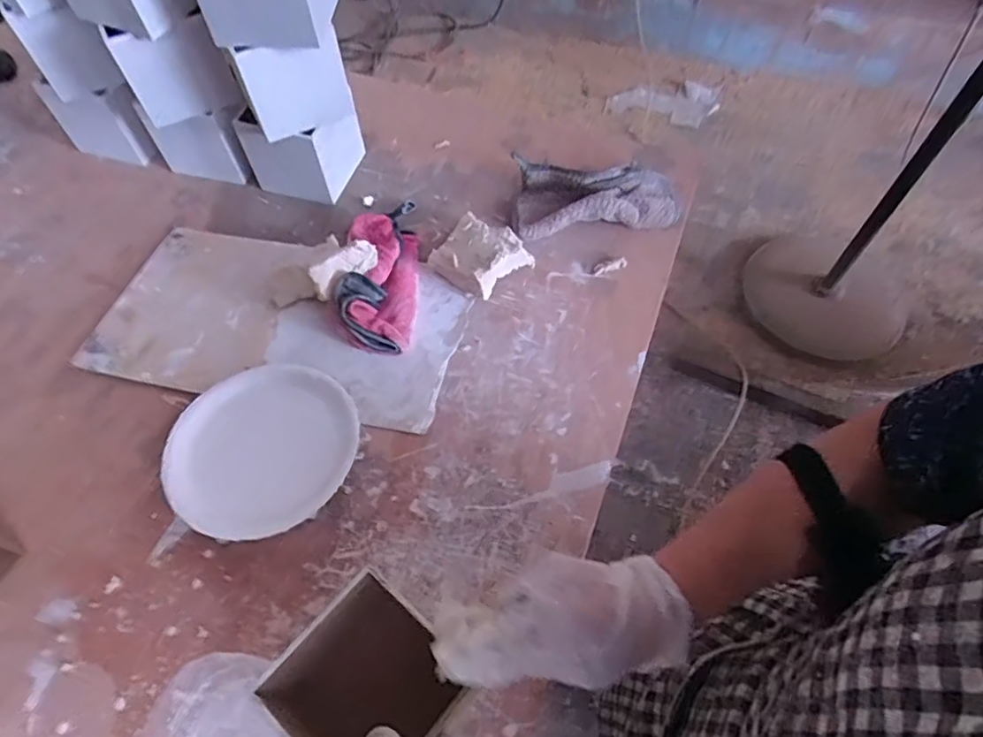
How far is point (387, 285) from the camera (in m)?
0.67
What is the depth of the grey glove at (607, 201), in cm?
76.6
